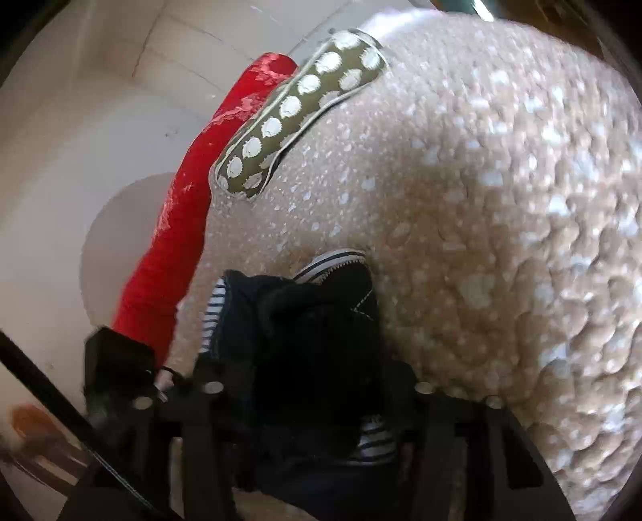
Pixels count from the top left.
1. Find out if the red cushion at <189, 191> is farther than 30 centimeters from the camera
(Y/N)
Y
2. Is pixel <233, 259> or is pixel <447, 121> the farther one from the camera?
pixel <233, 259>
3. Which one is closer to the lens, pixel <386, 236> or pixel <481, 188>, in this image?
pixel <481, 188>
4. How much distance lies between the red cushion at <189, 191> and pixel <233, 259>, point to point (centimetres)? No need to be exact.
39 centimeters
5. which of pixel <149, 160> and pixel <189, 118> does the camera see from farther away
pixel <189, 118>
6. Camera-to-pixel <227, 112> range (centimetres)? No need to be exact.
74 centimeters
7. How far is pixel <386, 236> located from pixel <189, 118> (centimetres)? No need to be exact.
260 centimeters
